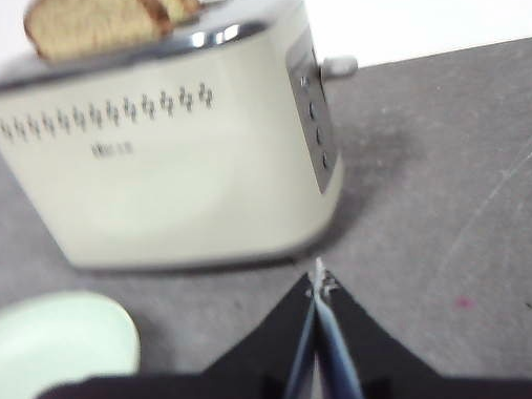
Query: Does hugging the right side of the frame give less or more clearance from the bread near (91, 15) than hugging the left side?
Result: more
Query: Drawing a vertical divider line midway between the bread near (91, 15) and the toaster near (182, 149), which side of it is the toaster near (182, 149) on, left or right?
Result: right
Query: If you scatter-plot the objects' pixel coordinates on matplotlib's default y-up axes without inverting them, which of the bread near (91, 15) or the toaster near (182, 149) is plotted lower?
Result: the bread
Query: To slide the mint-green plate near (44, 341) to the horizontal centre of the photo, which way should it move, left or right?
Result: right
